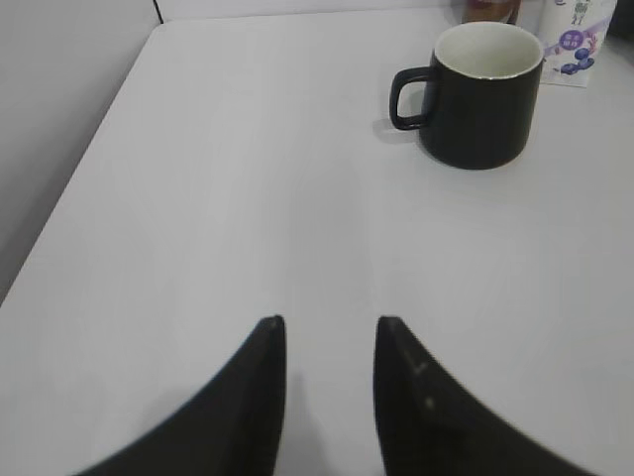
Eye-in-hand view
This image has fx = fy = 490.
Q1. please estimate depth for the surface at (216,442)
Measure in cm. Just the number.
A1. 6.8

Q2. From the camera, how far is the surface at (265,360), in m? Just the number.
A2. 0.094

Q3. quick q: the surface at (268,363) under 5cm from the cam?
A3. no

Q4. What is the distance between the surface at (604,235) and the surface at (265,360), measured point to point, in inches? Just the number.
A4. 13.0

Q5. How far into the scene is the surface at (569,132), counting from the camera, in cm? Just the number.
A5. 42.4

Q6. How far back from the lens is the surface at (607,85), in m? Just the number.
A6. 0.467

